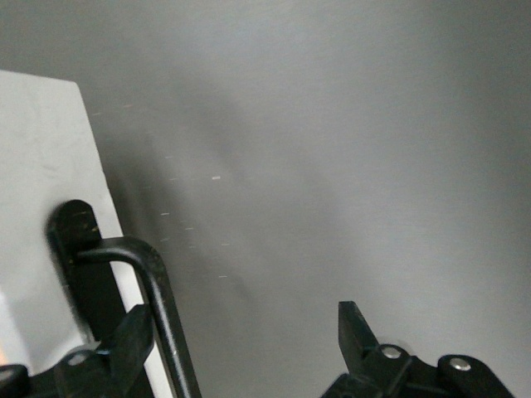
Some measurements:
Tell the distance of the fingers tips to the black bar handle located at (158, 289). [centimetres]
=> 5 centimetres
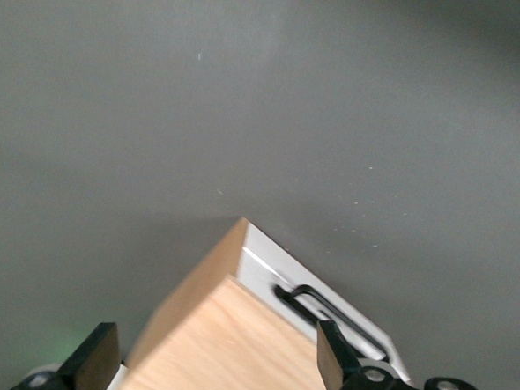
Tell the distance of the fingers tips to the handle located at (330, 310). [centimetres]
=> 30 centimetres
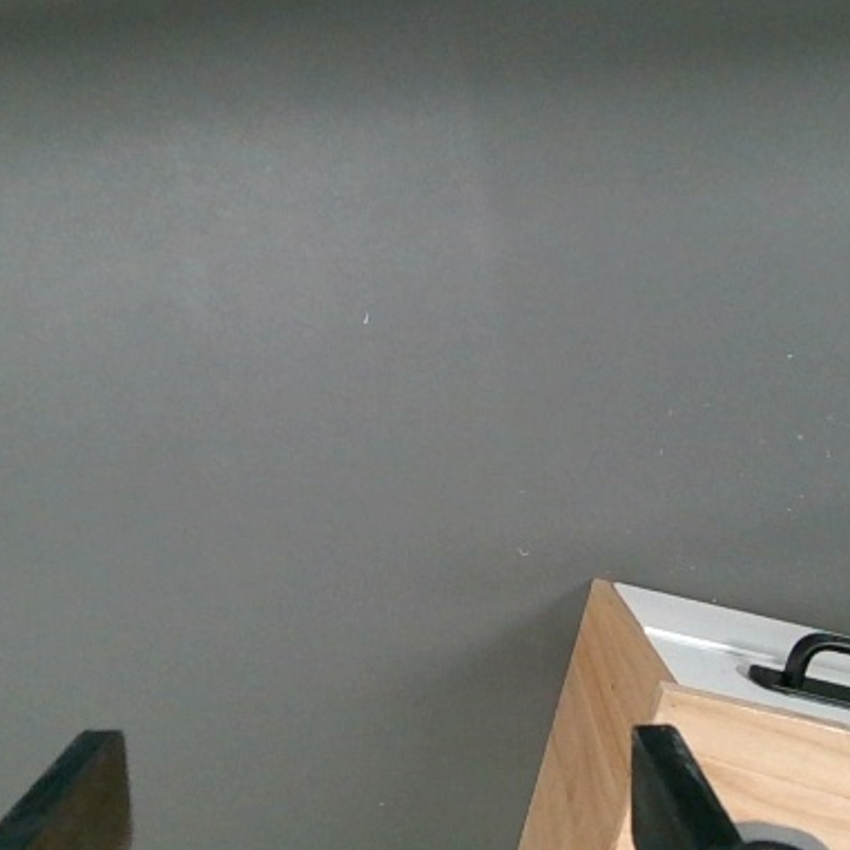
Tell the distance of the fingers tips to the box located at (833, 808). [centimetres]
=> 37 centimetres
